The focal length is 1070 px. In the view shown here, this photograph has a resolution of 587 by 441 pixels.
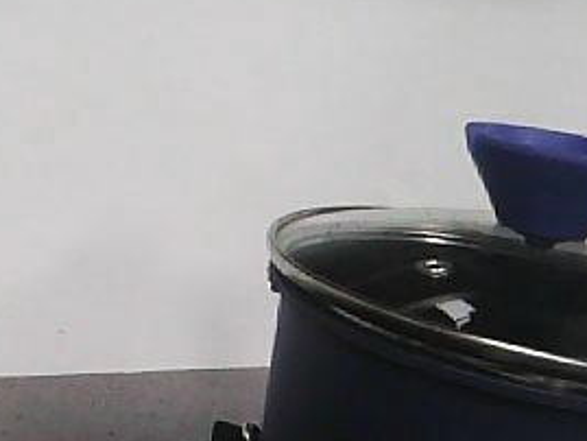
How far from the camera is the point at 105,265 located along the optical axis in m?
0.578

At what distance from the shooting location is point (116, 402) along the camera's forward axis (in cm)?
56.1

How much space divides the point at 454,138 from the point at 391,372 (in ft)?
1.219

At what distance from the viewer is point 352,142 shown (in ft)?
2.043

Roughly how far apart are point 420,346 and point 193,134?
31.2cm

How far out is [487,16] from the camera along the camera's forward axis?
0.636m

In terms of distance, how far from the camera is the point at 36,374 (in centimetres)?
57.8

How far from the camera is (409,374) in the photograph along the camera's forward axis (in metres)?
0.294

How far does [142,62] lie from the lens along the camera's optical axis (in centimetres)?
55.4

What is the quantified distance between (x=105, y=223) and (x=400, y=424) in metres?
0.306

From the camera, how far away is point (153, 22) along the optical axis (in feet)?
1.807

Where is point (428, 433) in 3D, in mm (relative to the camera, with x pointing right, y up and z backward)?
(36, -57, -293)

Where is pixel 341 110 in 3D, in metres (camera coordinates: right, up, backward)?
(0.026, 0.062, -0.614)

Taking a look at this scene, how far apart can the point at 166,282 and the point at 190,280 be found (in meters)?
0.014

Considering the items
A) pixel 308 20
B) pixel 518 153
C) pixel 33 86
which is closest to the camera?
pixel 518 153

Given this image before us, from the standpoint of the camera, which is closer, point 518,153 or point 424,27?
point 518,153

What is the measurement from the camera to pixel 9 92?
1.729 ft

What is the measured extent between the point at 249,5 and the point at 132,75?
7.4 centimetres

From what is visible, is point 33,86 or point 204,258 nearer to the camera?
point 33,86

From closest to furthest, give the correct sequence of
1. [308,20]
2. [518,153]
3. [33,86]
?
[518,153] → [33,86] → [308,20]

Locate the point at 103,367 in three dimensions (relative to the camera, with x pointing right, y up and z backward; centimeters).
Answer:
(-10.6, -8.3, -59.6)

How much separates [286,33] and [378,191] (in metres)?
0.113

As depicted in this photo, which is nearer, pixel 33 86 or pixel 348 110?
pixel 33 86
